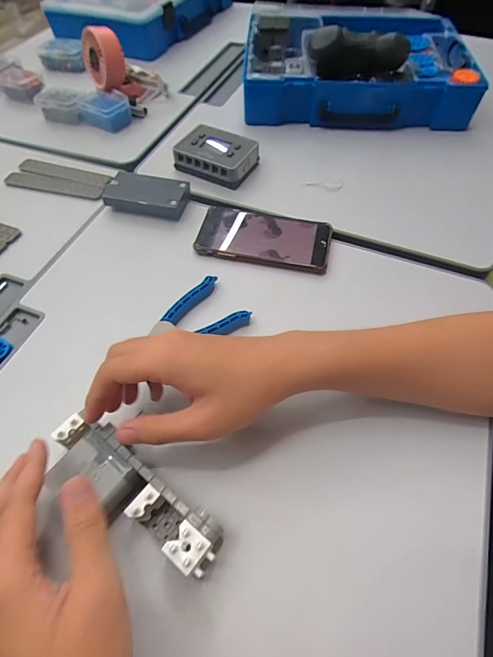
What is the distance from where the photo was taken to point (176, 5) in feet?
2.463

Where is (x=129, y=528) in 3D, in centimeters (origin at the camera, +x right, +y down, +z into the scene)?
(-9.0, 15.3, 28.8)

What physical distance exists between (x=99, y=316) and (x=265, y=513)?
0.272 metres

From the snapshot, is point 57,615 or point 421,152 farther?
point 421,152

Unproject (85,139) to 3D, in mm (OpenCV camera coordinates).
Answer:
(-262, -309, 613)

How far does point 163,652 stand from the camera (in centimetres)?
24.2

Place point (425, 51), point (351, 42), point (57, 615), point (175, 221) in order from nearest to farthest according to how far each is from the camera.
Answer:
1. point (57, 615)
2. point (175, 221)
3. point (351, 42)
4. point (425, 51)

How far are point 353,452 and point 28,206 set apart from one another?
502mm

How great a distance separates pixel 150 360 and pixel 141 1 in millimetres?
795

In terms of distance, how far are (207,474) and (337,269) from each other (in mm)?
272

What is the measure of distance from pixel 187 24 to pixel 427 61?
0.499m

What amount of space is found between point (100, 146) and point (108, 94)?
0.258 feet

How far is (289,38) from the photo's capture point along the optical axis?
68.0 cm

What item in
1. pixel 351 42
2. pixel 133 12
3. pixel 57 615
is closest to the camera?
pixel 57 615

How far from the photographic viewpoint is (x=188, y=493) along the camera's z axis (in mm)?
308

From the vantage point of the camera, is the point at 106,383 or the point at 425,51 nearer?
the point at 106,383

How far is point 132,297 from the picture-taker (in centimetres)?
43.9

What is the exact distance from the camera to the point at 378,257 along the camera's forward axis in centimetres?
45.2

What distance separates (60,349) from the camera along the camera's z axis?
1.310ft

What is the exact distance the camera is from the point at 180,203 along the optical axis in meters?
0.489

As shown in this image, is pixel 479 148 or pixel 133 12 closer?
pixel 479 148

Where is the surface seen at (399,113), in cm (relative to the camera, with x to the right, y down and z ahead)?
(23.4, -32.9, 57.4)

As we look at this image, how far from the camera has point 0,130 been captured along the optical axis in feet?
2.187
